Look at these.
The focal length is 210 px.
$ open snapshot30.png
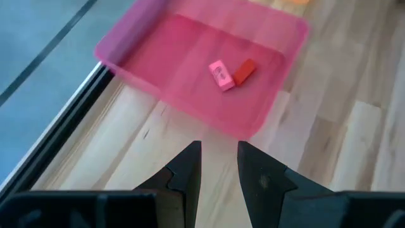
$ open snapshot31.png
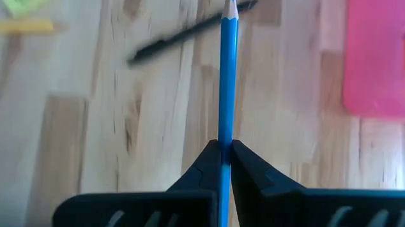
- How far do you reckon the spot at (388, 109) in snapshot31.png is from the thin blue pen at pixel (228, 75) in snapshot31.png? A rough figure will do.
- roughly 221 mm
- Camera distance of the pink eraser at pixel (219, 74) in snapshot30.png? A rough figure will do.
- roughly 325 mm
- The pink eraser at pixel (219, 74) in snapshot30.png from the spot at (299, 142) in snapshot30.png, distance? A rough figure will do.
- roughly 154 mm
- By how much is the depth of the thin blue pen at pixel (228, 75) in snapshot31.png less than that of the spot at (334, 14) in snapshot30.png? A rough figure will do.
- 272 mm
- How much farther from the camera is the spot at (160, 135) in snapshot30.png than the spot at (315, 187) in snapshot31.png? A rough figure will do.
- 105 mm
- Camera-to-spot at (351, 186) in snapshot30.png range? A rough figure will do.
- roughly 259 mm
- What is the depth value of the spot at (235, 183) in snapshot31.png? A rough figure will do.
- roughly 86 mm
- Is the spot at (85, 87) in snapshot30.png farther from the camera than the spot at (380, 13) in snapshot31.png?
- yes
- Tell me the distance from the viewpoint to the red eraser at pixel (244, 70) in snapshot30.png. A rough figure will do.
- roughly 325 mm
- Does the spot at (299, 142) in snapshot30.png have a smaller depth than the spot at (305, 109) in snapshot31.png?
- no
